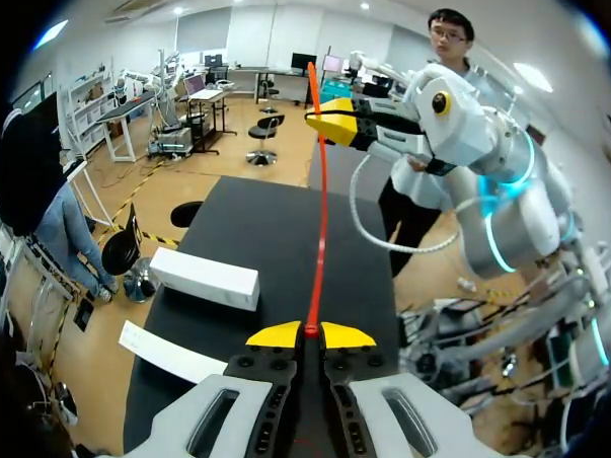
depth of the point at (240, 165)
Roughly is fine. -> 232 cm
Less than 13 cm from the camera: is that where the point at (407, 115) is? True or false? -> False
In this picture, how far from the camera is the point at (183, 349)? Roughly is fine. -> 32 cm
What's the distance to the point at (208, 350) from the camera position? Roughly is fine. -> 42 cm
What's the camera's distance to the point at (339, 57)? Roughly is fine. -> 347 cm
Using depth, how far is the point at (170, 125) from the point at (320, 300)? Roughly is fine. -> 283 cm
